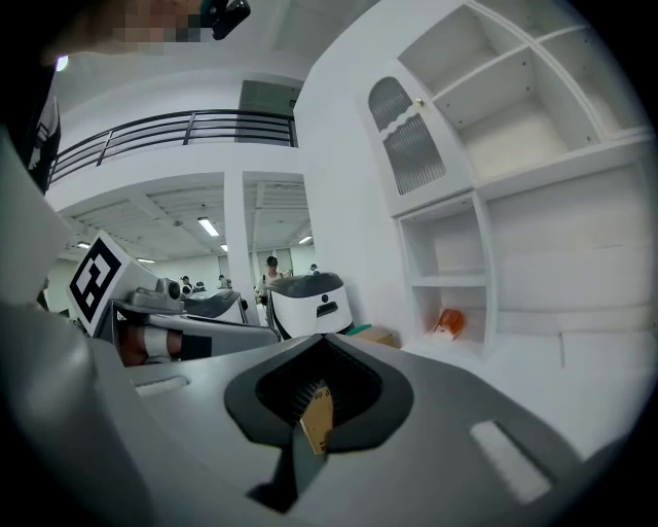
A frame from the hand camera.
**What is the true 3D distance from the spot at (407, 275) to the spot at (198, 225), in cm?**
405.9 cm

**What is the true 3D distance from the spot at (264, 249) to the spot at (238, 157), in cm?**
289.2 cm

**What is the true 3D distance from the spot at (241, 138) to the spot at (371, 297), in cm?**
251.9 cm

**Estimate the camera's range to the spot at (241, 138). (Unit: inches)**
64.6 in

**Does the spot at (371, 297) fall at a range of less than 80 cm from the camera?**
No

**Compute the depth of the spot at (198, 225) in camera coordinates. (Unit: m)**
2.879 m

